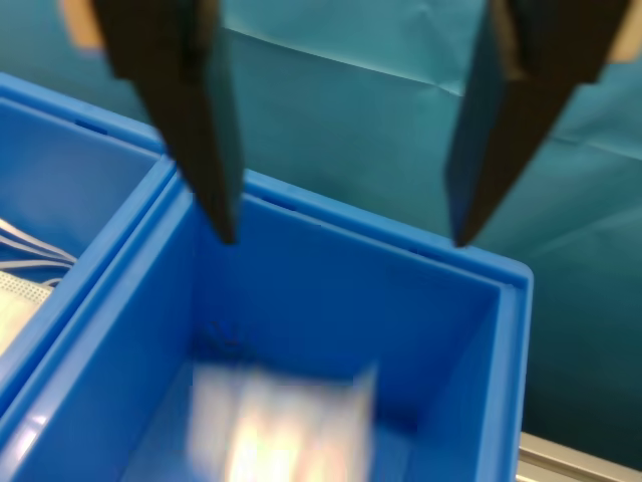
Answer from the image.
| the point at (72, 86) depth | 43.6 centimeters |
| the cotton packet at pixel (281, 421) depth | 32.5 centimeters |
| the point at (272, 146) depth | 43.8 centimeters |
